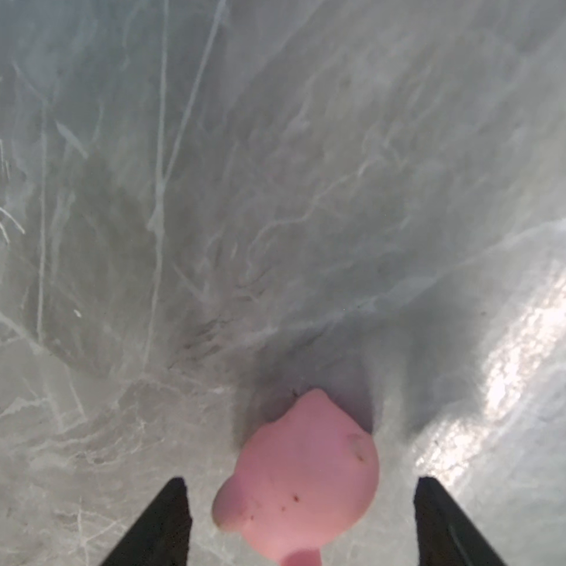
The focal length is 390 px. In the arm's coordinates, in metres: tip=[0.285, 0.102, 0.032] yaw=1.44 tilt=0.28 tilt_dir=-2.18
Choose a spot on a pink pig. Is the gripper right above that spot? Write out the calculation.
Pink pig: at (297, 492)
Where the gripper would land: (305, 500)
Offset right in the picture ≈ -0.002 m
Offset up in the picture ≈ 0.004 m
Picture right, in the arm's axes = (cos(yaw), sin(yaw)) = (cos(1.44), sin(1.44)) = (0.130, 0.991)
Picture up, in the arm's axes = (-sin(yaw), cos(yaw)) = (-0.991, 0.130)
Move = offset right * picture right + offset up * picture up = -0.002 * (0.130, 0.991) + 0.004 * (-0.991, 0.130) = (-0.004, -0.001) m
Goal = tip + move = (0.285, 0.102) + (-0.004, -0.001) = (0.281, 0.101) m
Distance to move = sqrt((-0.004)^2 + (-0.001)^2) = 0.004 m
Lined up (within 0.02 m)? 0.004 < 0.02, so yes
